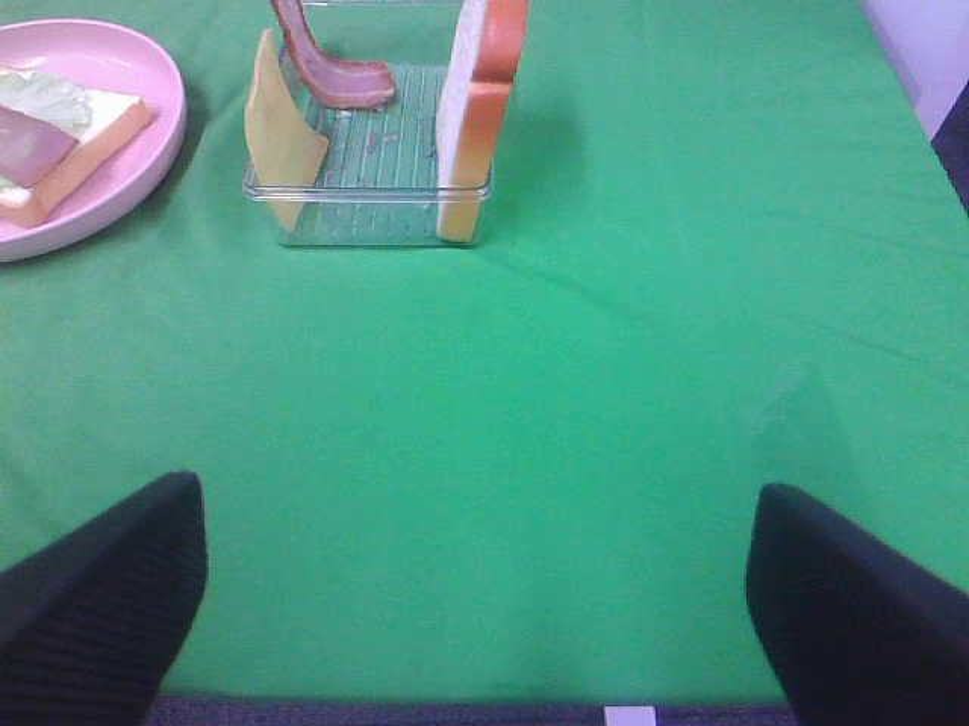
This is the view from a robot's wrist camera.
(1) The white bread slice @ column 489, row 37 — how much sideways and how much up or down to line up (mm)? Answer in a sentence.
Solution: The planar move that aligns the end effector with the white bread slice @ column 489, row 37 is 8mm to the right and 76mm up.
(2) What's the straight-line gap from fingertip to the cheese slice @ column 288, row 152 (mm)? Answer in a sentence.
Solution: The cheese slice @ column 288, row 152 is located 366mm from the end effector's fingertips.
(3) From where this photo was taken, how far away is the bacon strip @ column 344, row 83 (mm)? Answer in a sentence.
Solution: The depth of the bacon strip @ column 344, row 83 is 509mm.
(4) Is the tool tip left of the bacon strip @ column 344, row 83?
Solution: No.
(5) Going 600mm along the direction the fingers point: short of the white bread slice @ column 489, row 37 still?
Solution: No.
(6) wrist view, how much up or down to line the jaws with the bacon strip @ column 344, row 83 (mm)? Answer in a sentence.
Solution: In end-effector coordinates, the vertical delta from the gripper's pointing axis to the bacon strip @ column 344, row 83 is 49mm up.
